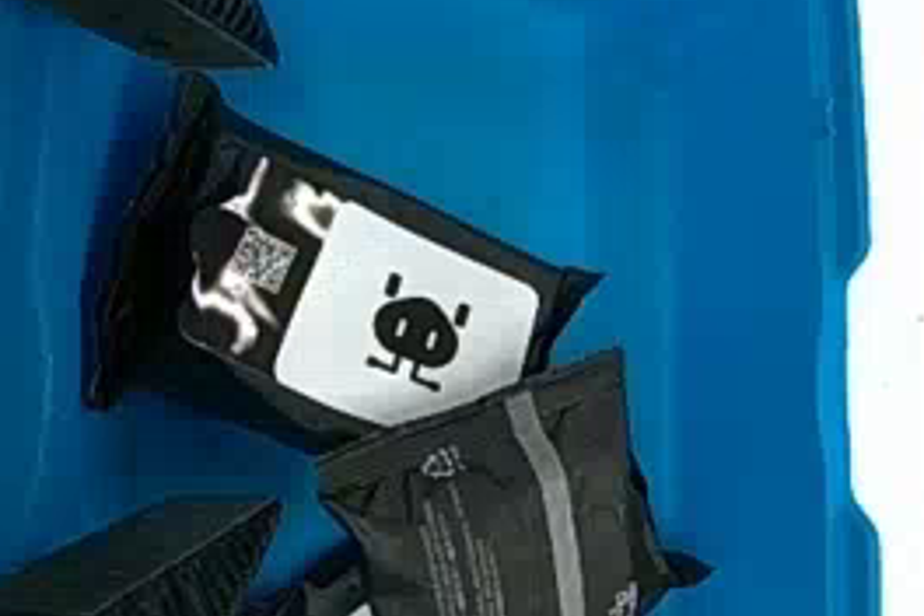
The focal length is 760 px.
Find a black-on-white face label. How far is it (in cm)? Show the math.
Position in the image: (411, 323)
Edge pixels: (373, 421), (447, 250)
Size in pixels = √((447 - 373)² + (421 - 250)²) = 186 px
Actual size ≈ 5.2 cm
Distance = focal length · actual size / size in pixels = 760 · 5.2 / 186 = 21.2 cm
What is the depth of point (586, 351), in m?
0.278
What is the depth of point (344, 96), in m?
0.238
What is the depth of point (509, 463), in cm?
20.2
